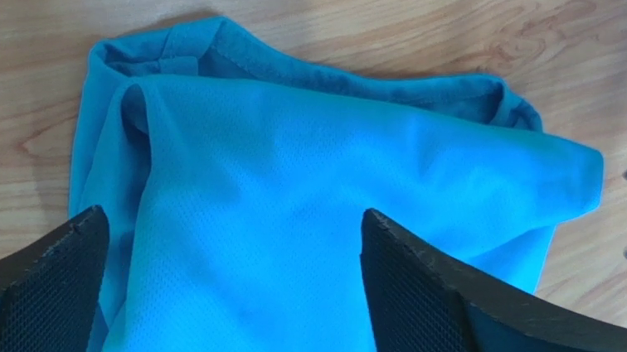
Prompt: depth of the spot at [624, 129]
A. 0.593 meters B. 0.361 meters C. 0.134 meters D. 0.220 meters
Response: B. 0.361 meters

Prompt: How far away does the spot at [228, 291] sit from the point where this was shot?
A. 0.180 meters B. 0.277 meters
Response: A. 0.180 meters

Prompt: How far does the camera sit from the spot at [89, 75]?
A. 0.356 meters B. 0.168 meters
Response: B. 0.168 meters

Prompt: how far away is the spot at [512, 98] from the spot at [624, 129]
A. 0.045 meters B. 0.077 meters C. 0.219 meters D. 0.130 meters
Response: D. 0.130 meters

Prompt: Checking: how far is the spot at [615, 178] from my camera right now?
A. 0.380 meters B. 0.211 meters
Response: A. 0.380 meters

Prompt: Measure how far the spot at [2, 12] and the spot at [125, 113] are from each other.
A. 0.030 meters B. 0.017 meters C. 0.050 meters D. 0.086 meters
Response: C. 0.050 meters

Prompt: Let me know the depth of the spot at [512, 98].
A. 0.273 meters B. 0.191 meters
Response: A. 0.273 meters

